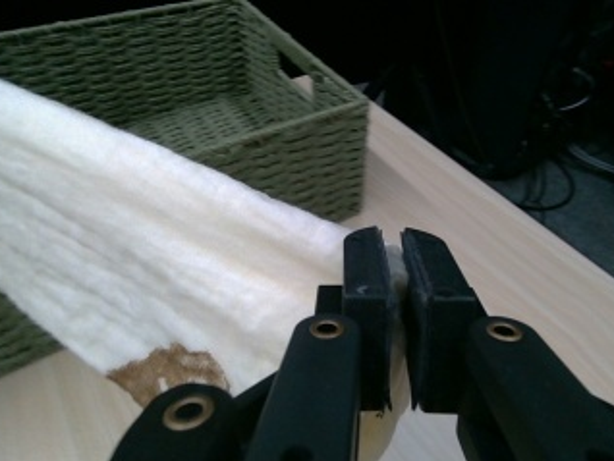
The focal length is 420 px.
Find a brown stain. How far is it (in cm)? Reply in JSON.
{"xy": [174, 367], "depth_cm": 11.6}
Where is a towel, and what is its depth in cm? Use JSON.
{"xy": [167, 267], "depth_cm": 11.5}
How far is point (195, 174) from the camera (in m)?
0.122
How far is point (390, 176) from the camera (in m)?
0.452
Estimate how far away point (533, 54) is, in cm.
116.4
